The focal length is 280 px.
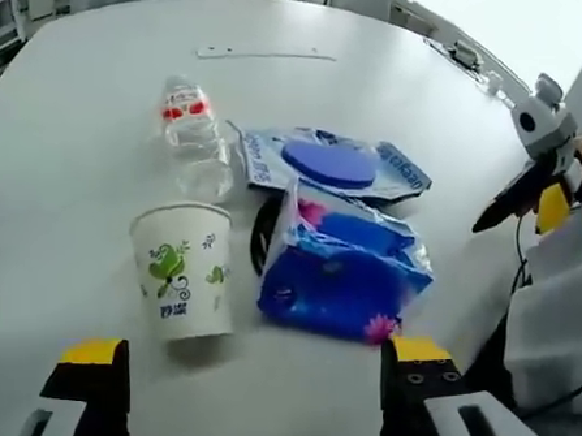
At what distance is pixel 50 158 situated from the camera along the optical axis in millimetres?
217

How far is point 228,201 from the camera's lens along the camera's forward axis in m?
0.250

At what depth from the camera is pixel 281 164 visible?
0.820 feet

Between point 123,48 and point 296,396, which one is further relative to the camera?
point 123,48

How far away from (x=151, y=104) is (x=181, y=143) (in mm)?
146

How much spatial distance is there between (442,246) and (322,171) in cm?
17.6

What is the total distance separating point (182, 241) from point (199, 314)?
0.044 metres

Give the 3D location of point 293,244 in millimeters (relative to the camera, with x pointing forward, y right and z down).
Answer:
(167, 2, 16)

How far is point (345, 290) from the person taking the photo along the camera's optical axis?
0.651 feet

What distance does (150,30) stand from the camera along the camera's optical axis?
44.3cm

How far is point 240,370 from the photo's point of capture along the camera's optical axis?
0.173 metres

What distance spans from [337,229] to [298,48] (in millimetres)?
465

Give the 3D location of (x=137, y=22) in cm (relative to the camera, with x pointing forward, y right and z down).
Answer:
(47.0, -35.7, -48.8)

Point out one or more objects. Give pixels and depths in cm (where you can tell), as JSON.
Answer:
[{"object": "cup", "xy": [181, 288], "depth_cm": 14.0}, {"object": "flat wipes packet", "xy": [336, 163], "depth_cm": 27.7}, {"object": "clear plastic bottle", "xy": [192, 143]}, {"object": "tabletop", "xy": [65, 146], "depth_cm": 23.2}, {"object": "blue tissue pack", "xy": [341, 272], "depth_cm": 19.2}]

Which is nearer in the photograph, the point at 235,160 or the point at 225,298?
the point at 225,298

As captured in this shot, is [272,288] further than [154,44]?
No

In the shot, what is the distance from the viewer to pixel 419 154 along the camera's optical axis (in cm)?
39.0

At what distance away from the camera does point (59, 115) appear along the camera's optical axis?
0.835ft
